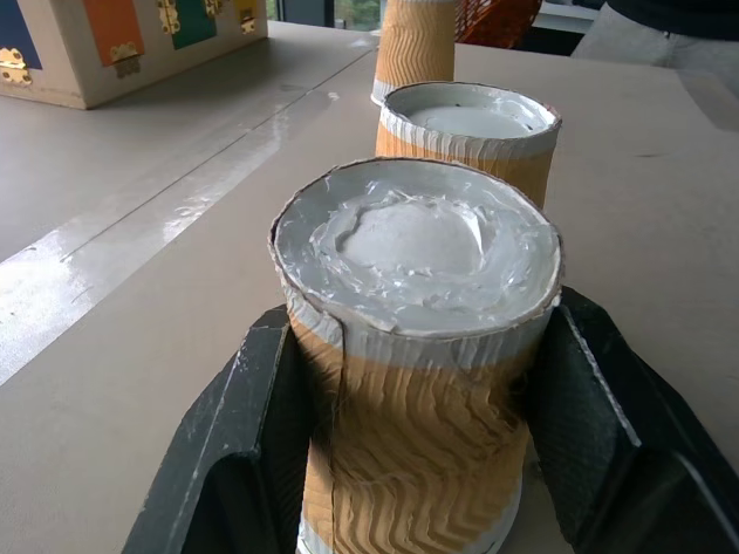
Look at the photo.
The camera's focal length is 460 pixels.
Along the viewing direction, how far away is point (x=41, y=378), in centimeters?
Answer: 15.7 centimeters
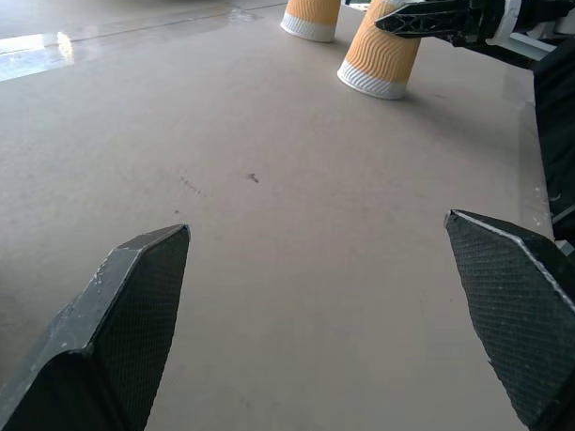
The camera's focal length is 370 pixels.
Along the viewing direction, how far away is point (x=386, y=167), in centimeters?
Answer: 26.6 centimeters
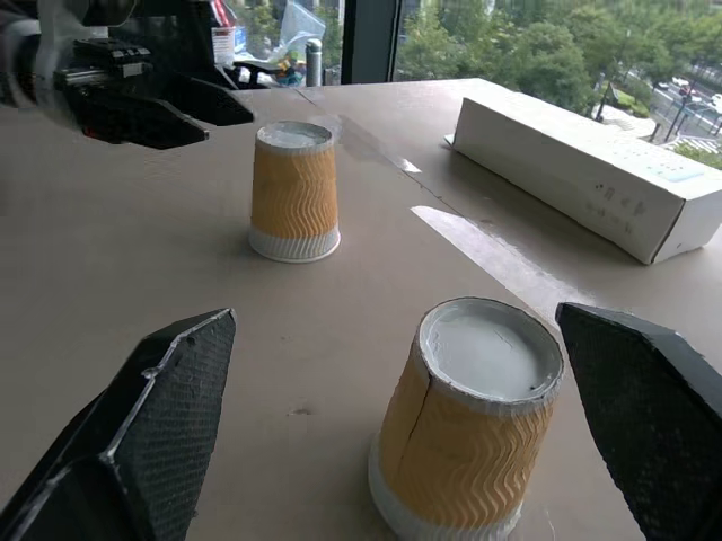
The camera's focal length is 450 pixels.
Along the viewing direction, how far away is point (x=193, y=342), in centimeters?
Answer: 7.8 centimeters
